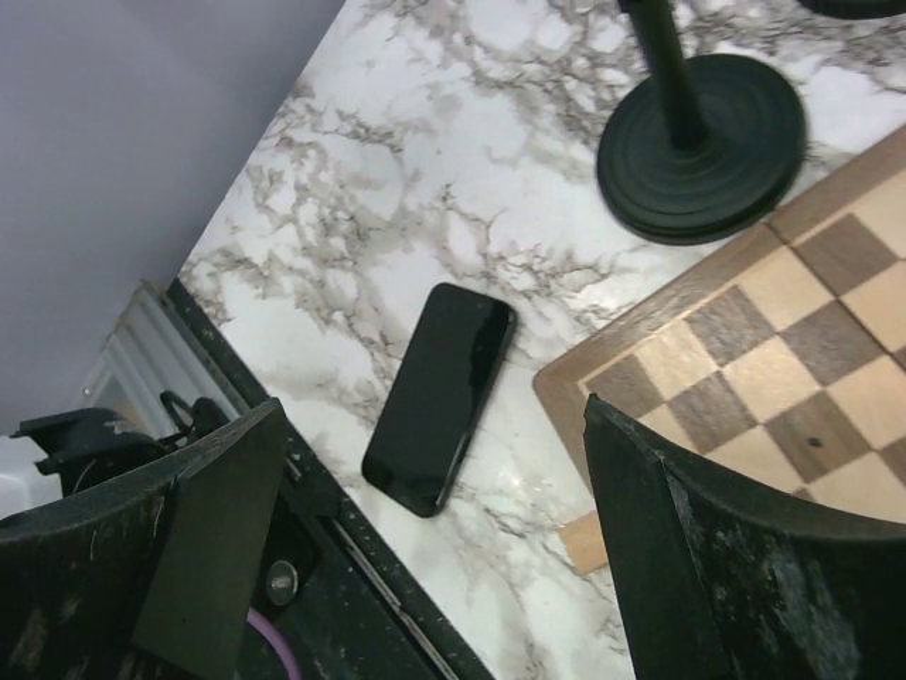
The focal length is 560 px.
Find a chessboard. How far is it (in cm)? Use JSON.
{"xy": [762, 361], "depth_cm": 25.6}
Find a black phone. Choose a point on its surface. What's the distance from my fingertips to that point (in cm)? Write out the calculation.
Where the fingertips would meet: at (434, 416), depth ~ 14.9 cm
Black phone: at (463, 329), depth ~ 36.5 cm
Ahead = object depth - fingertip depth = 36.5 - 14.9 = 21.6 cm
Right of the fingertips ~ 1.1 cm
Down from the fingertips ~ -2.9 cm
Straight-line distance = sqrt(ahead**2 + right**2 + down**2) = sqrt(21.6**2 + 1.1**2 + (-2.9)**2) = 21.8 cm
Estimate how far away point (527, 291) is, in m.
0.358
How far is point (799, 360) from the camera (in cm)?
24.8
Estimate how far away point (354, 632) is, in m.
0.365
